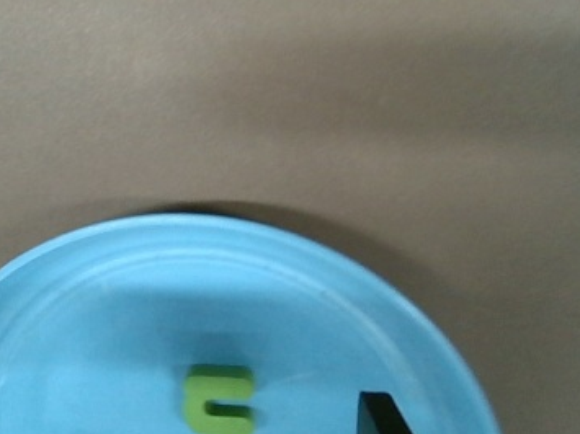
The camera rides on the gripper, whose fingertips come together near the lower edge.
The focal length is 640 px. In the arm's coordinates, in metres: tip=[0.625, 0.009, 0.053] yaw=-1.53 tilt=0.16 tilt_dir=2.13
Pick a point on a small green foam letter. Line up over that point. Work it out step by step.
Small green foam letter: at (211, 385)
Going straight down, the gripper lands at: (202, 344)
Error right in the picture ≈ 0.004 m
Error up in the picture ≈ -0.011 m
Picture right, in the arm's axes = (cos(yaw), sin(yaw)) = (cos(-1.53), sin(-1.53)) = (0.041, -0.999)
Picture up, in the arm's axes = (-sin(yaw), cos(yaw)) = (0.999, 0.041)
Move = error right × picture right + error up × picture up = 0.004 × (0.041, -0.999) + (-0.011) × (0.999, 0.041) = (-0.011, -0.004) m
New position = tip + move = (0.625, 0.009) + (-0.011, -0.004) = (0.614, 0.005) m
Length of the move = √((-0.011)² + (-0.004)²) = 0.012 m
Lined up already (within 0.02 m)? 0.012 < 0.02, so yes
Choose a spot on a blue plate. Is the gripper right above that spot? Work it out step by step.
Blue plate: at (80, 340)
Going straight down, the gripper lands at: (202, 344)
Error right in the picture ≈ -0.043 m
Error up in the picture ≈ 0.000 m
Picture right, in the arm's axes = (cos(yaw), sin(yaw)) = (cos(-1.53), sin(-1.53)) = (0.041, -0.999)
Picture up, in the arm's axes = (-sin(yaw), cos(yaw)) = (0.999, 0.041)
Move = error right × picture right + error up × picture up = -0.043 × (0.041, -0.999) + 0.000 × (0.999, 0.041) = (-0.002, 0.043) m
New position = tip + move = (0.625, 0.009) + (-0.002, 0.043) = (0.623, 0.052) m
Length of the move = √((-0.002)² + 0.043²) = 0.043 m
Lined up (within 0.02 m)? 0.043 ≥ 0.02, so no
